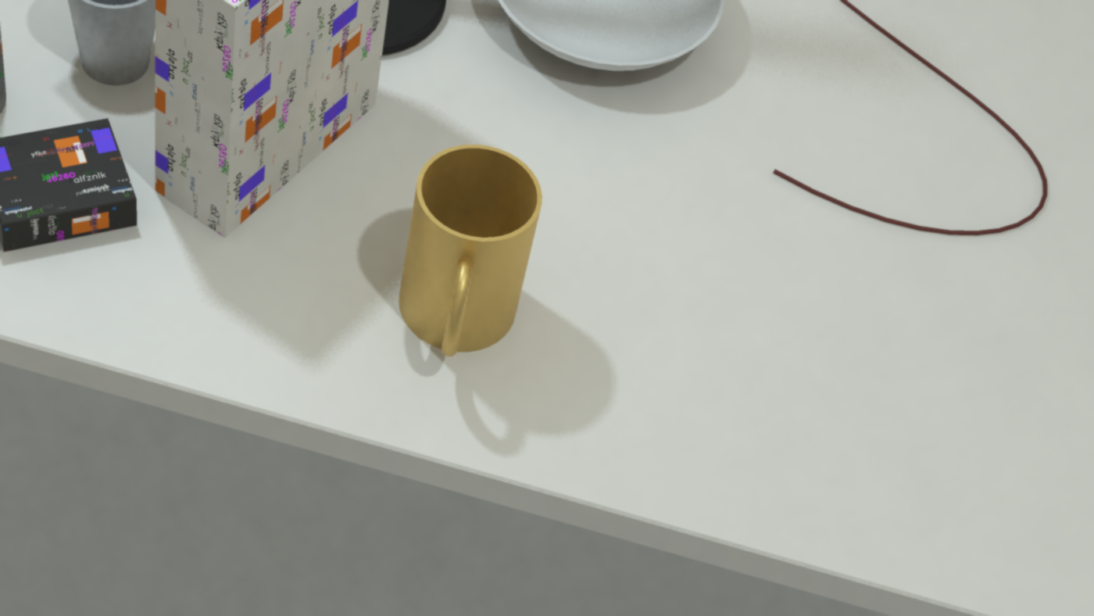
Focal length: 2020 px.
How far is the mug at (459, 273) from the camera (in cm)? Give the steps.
True span ≈ 13.2 cm
Endpoints: (442, 350), (490, 146)
Span in pixels = sqrt((490 - 442)^2 + (350 - 146)^2) = 210 px
Depth = focal length * true span / span in pixels = 2020 * 13.2 / 210 = 127.0 cm
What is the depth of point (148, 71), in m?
1.415
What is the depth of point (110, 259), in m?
1.312
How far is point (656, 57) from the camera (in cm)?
147.9
